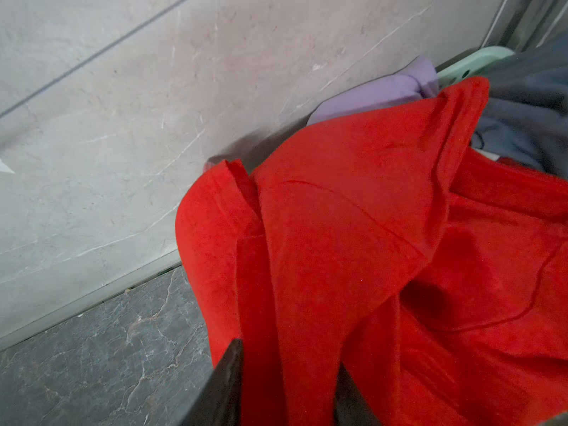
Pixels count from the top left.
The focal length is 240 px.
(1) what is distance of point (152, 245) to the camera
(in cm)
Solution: 33.0 cm.
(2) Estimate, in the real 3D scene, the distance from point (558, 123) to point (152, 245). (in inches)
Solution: 16.3 in.
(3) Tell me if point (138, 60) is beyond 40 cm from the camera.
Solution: No.
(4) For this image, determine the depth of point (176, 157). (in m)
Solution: 0.227 m.
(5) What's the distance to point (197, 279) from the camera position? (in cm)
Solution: 16.2 cm.
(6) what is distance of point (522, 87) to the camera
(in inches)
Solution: 7.4 in.
